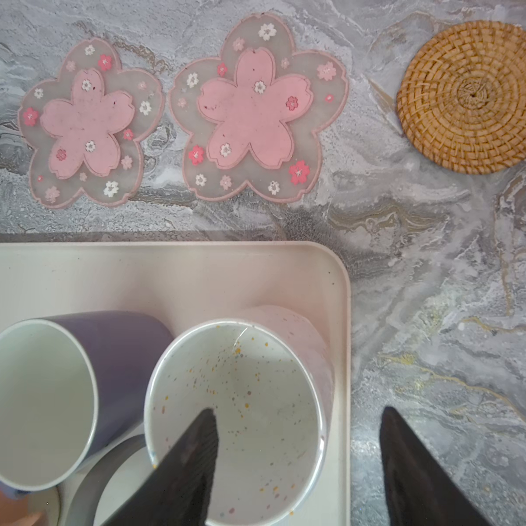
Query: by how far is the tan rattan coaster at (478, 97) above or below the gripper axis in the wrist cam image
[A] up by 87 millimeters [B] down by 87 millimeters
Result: A
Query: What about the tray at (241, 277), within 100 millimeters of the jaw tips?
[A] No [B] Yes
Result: A
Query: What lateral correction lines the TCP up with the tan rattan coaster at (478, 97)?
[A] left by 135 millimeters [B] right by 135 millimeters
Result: B
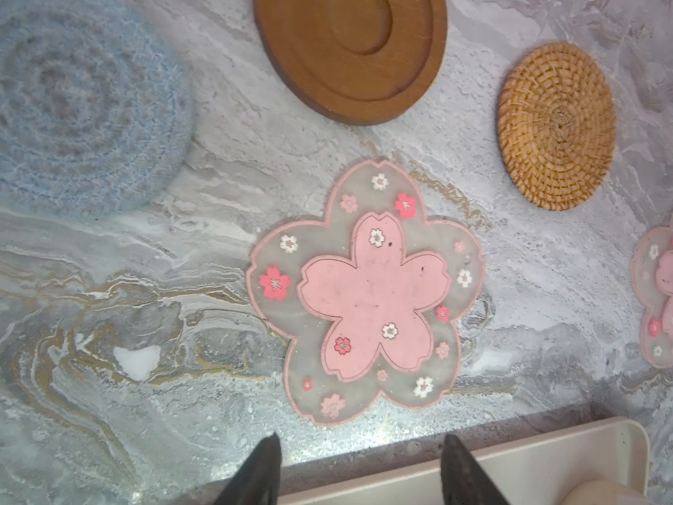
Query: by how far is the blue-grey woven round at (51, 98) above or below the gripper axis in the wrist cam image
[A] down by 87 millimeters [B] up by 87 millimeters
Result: B
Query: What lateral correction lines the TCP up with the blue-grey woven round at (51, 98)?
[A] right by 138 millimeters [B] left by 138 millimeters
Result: B
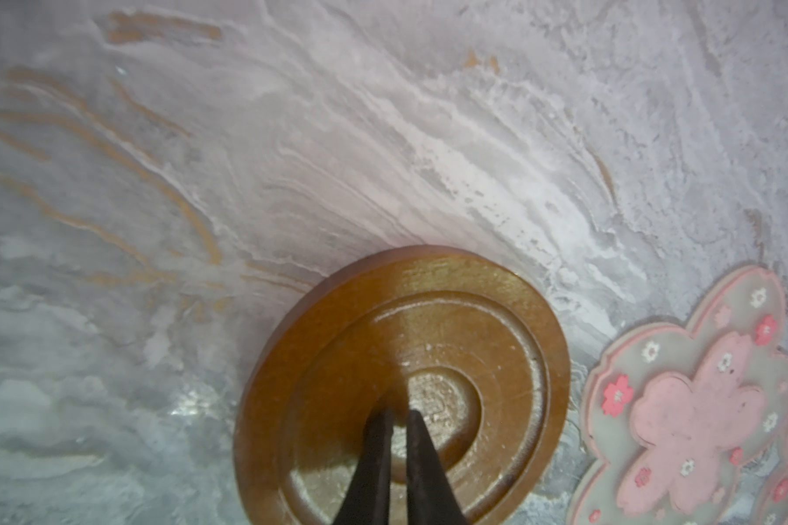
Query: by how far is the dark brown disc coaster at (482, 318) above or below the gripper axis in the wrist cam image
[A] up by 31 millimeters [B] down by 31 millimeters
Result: A
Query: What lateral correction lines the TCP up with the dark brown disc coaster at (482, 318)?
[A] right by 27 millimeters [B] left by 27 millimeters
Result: A
